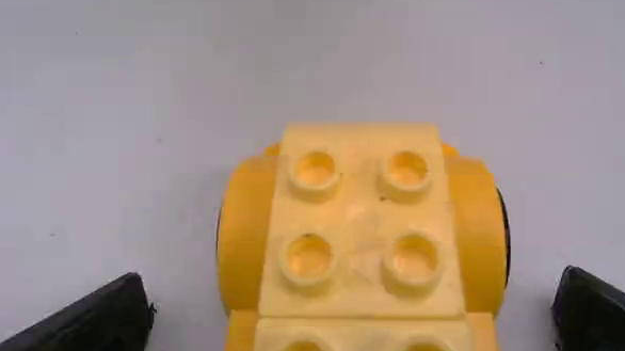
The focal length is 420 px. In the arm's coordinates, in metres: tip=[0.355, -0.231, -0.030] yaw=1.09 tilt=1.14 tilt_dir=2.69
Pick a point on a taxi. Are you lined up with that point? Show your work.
Taxi: pixel (362, 244)
Going straight down, the gripper lands at: (351, 293)
Offset right in the image ≈ 0.004 m
Offset up in the image ≈ -0.003 m
Image right, in the arm's axes = (cos(yaw), sin(yaw)) = (cos(1.09), sin(1.09)) = (0.462, 0.887)
Image up, in the arm's axes = (-sin(yaw), cos(yaw)) = (-0.887, 0.462)
Move = offset right · image right + offset up · image up = 0.004 · (0.462, 0.887) + (-0.003) · (-0.887, 0.462) = (0.005, 0.002) m
Goal = tip + move = (0.355, -0.231) + (0.005, 0.002) = (0.360, -0.229) m
Distance to move = √(0.005² + 0.002²) = 0.005 m
Lined up (within 0.02 m)? 0.005 < 0.02, so yes
